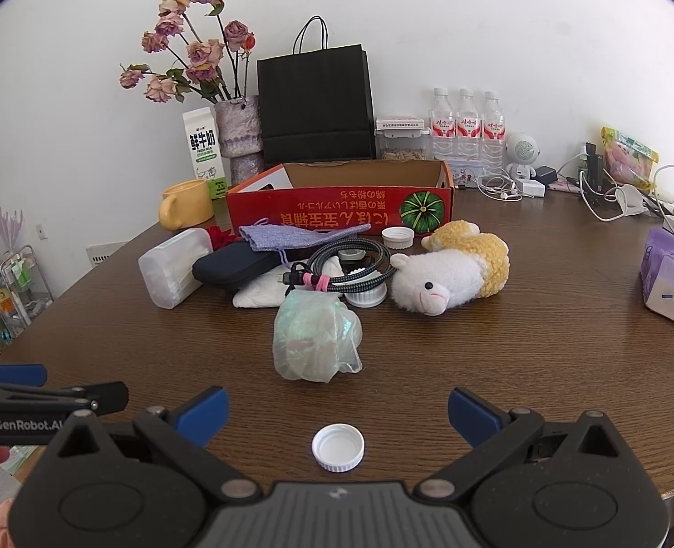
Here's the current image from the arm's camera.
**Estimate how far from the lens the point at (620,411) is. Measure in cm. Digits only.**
16.5

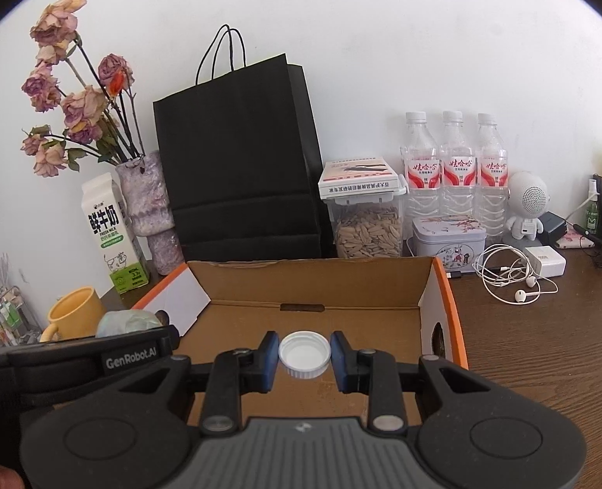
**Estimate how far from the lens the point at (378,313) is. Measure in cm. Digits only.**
32.6

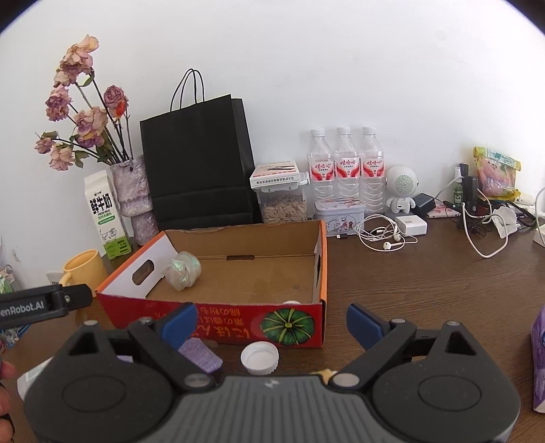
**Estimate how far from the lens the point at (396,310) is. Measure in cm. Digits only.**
30.7

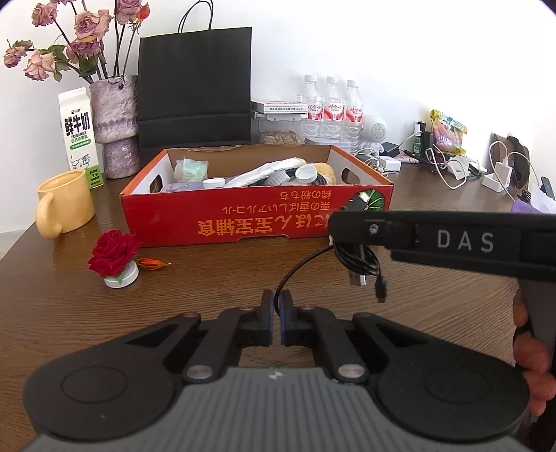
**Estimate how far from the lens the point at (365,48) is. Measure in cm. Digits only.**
58.4

